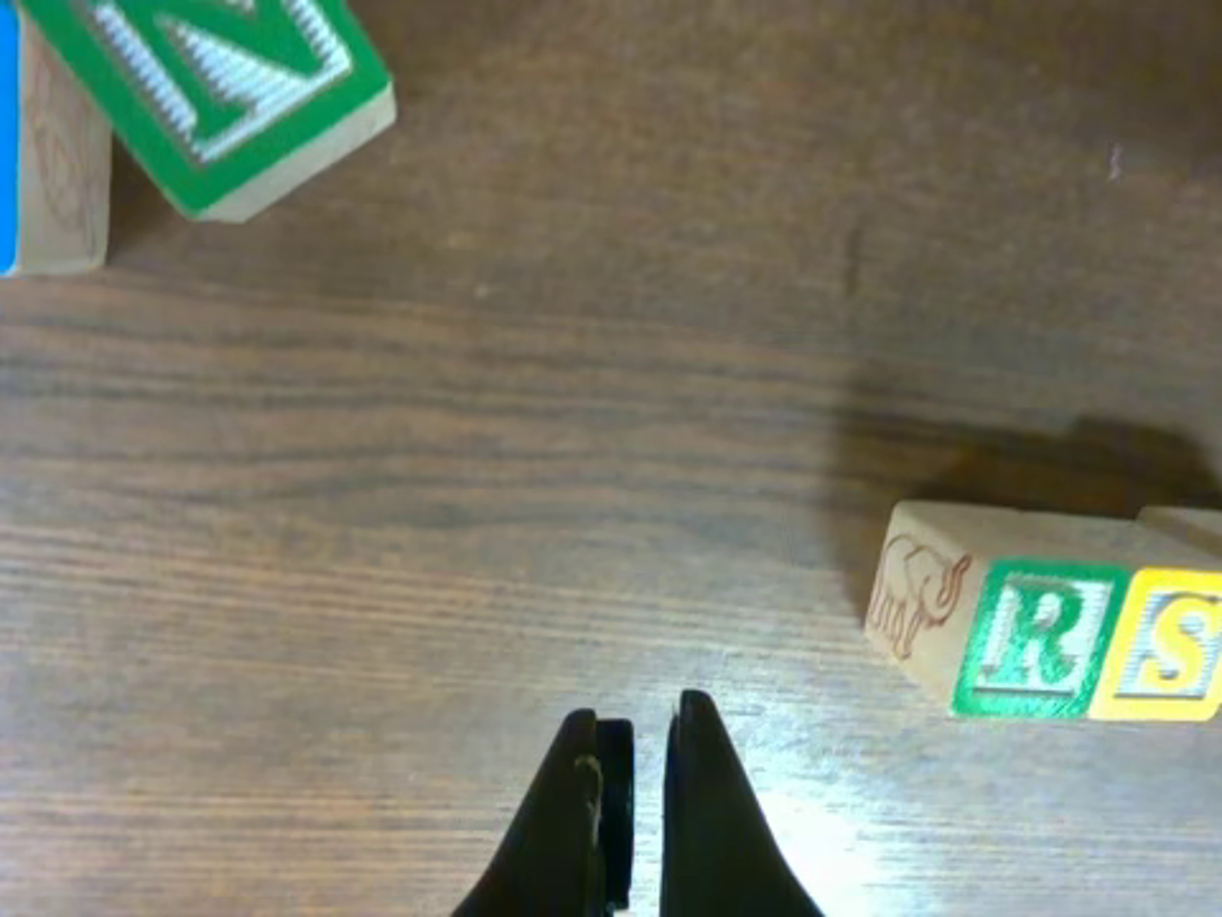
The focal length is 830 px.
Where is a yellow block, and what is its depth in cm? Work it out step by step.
Location: (1190, 610)
Edge pixels: (1159, 719), (1205, 570)
Apparent size = √((1205 − 1159)² + (719 − 570)²) = 156 px
Physical size ≈ 3.0 cm
Distance = focal length × physical size ÷ apparent size = 830 × 3.0 ÷ 156 = 16.0 cm
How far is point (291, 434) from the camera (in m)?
0.137
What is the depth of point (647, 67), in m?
0.135
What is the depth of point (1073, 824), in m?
0.200
